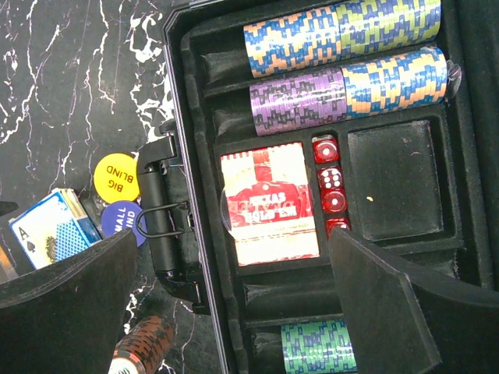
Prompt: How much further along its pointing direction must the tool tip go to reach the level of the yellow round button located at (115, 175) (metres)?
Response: 0.13 metres

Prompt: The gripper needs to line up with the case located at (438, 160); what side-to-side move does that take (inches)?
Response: 7 inches right

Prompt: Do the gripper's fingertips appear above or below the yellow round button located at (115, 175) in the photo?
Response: Below

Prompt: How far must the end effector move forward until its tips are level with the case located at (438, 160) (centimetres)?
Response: 10 centimetres

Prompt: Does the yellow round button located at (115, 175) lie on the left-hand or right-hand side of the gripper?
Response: Left

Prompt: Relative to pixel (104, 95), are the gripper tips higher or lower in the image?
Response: Lower

